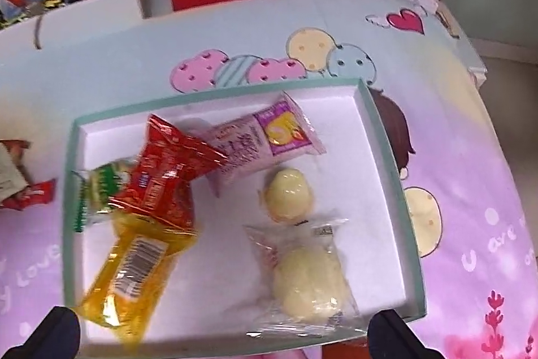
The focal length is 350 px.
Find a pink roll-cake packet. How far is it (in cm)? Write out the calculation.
Pixel: (260, 139)
Endpoints: (247, 115), (268, 168)
Size in the image = sqrt((268 - 247)^2 + (168 - 115)^2) = 57 px
Physical size: about 4.8 cm
Depth = focal length * physical size / size in the image = 350 * 4.8 / 57 = 29.5 cm
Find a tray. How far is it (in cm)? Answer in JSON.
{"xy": [207, 310], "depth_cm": 27.4}
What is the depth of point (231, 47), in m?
0.361
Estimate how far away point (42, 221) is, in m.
0.310
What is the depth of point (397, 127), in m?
0.309
